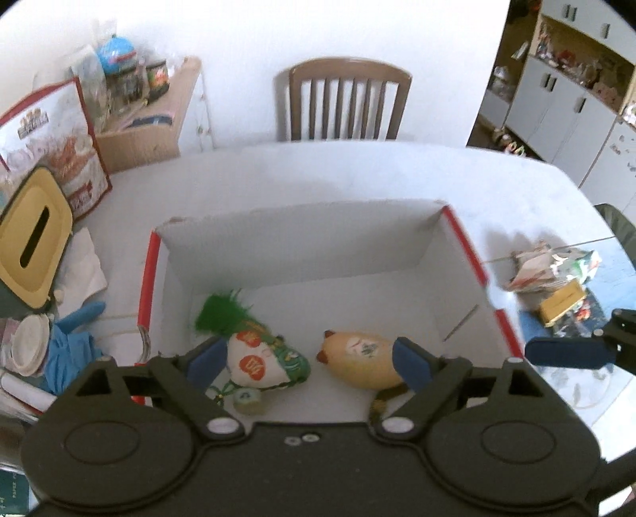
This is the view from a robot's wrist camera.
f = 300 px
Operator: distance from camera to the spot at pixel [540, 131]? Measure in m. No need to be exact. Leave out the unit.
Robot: 1.69
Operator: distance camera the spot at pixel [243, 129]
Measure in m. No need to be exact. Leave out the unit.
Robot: 1.06
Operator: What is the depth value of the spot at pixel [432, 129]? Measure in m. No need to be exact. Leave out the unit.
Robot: 1.22
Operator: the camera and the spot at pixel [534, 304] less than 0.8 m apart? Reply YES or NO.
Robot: YES
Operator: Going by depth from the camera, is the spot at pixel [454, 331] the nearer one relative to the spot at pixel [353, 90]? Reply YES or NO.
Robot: YES
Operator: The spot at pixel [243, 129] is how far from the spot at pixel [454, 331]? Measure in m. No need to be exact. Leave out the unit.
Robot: 1.09
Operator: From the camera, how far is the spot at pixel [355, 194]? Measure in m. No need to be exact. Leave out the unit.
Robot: 0.42
